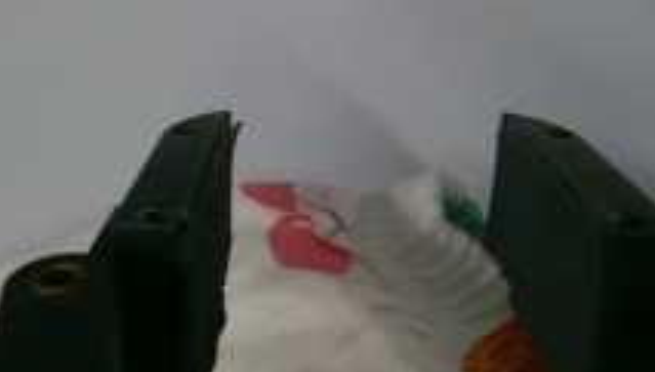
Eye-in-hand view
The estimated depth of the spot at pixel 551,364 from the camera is eight centimetres.
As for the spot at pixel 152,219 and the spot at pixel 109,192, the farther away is the spot at pixel 109,192.
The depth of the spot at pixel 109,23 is seventeen centimetres.
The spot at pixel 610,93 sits fourteen centimetres from the camera.
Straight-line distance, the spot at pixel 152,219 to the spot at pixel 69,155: ten centimetres.
